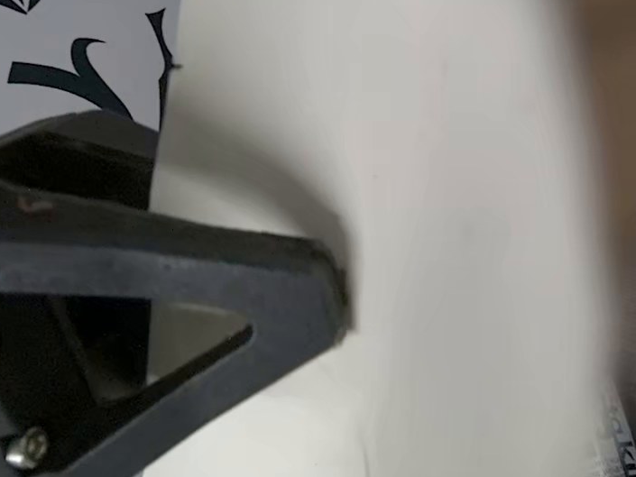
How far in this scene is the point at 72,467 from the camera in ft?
0.399

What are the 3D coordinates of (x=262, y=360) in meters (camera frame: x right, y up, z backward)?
(-0.009, -0.020, -0.110)

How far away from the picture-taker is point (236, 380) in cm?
11.3

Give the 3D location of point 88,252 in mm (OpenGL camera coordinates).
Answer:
(-37, -2, -105)

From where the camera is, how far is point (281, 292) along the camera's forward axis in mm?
102

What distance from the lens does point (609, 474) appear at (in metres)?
0.316

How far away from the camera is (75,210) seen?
0.114 metres

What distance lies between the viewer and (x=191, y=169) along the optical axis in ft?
0.422

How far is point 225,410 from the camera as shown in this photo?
0.383 ft

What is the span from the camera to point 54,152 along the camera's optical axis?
0.145 meters

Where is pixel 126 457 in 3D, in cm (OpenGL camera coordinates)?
(-3.6, -3.9, -12.2)

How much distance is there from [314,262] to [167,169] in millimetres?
49

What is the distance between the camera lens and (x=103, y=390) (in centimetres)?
13.2
